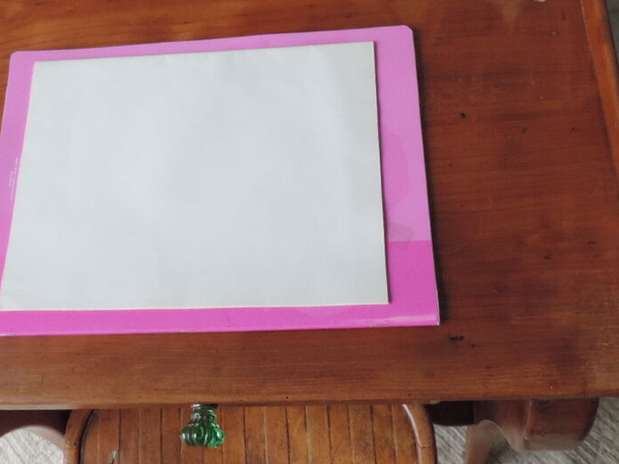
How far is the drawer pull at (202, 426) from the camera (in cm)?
58.3
